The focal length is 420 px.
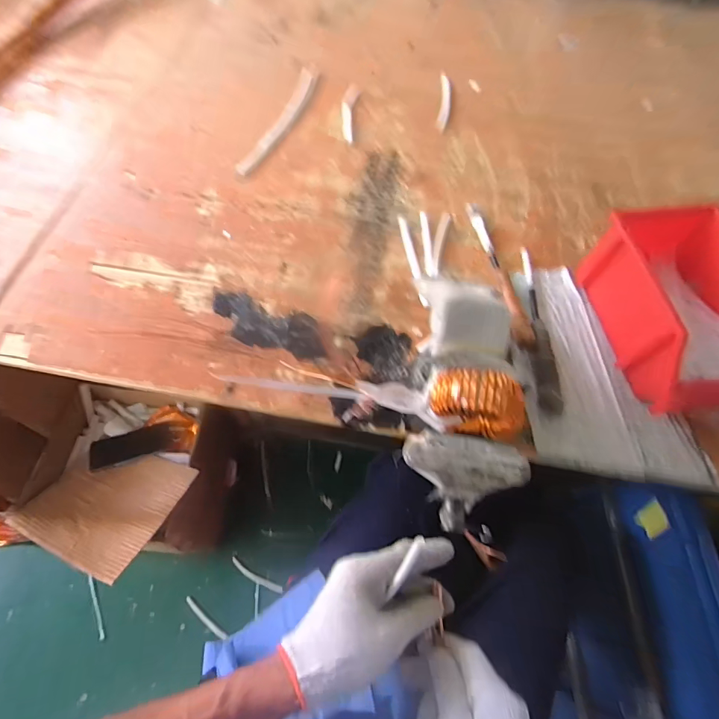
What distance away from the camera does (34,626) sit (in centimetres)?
103.1

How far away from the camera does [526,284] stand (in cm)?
60.2

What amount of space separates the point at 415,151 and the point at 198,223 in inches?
15.69

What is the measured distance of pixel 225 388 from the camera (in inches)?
20.75

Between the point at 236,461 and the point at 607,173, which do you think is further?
the point at 236,461

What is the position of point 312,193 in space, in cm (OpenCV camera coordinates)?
(-7.7, -27.2, 69.0)

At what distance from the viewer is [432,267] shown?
2.025 ft

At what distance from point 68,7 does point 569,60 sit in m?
1.090

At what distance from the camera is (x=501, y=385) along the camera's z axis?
0.339 metres

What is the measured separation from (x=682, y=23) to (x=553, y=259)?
0.838 m

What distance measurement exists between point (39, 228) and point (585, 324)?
81.1 centimetres

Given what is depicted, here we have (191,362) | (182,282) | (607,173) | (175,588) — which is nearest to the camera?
(191,362)

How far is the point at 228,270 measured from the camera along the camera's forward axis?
60.9 centimetres

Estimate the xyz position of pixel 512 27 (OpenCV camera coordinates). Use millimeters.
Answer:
(345, -746, 949)

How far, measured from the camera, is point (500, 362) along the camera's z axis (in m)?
0.414

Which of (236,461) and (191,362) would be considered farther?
(236,461)

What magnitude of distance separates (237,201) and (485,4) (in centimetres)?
80.6

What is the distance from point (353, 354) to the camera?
0.551 metres

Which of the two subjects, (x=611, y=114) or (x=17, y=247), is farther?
(x=611, y=114)

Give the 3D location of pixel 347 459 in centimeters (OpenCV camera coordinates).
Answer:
(-3.4, 29.0, 123.0)

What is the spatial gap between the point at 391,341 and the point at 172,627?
97.7cm

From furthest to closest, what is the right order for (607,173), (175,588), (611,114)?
(175,588) > (611,114) > (607,173)

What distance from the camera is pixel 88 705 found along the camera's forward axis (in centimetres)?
95.7
